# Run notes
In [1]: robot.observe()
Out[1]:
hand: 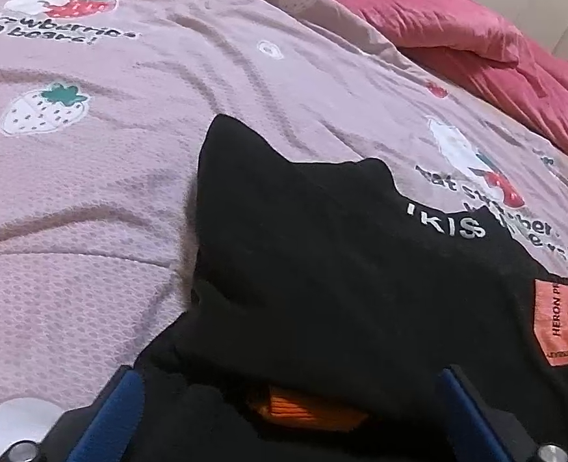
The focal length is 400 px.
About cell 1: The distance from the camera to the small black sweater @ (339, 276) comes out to 20.0 cm.
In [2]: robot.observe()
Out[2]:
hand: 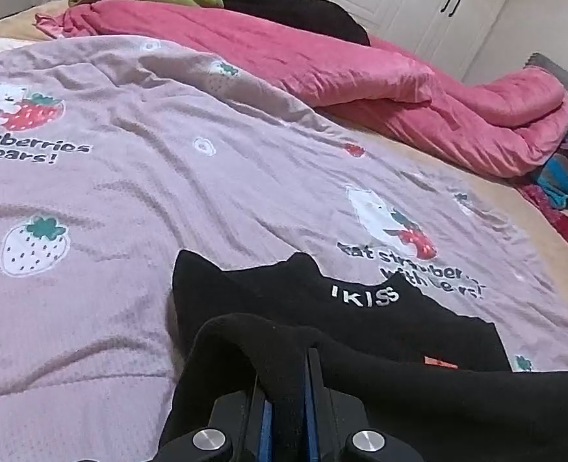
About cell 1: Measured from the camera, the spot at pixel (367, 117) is 42.9 cm away.
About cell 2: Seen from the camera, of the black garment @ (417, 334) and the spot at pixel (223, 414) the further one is the black garment @ (417, 334).
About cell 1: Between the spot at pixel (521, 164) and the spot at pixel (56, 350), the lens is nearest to the spot at pixel (56, 350).
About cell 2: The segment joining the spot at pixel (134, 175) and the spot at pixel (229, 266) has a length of 15.2 cm.
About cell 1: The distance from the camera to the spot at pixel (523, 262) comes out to 32.6 cm.
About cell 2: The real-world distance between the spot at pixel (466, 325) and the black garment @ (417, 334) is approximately 9.1 cm.
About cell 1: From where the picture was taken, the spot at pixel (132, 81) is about 30.2 cm away.
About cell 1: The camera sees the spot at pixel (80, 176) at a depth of 21.0 cm.
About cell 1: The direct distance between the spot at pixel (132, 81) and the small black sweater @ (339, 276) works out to 23.7 cm.
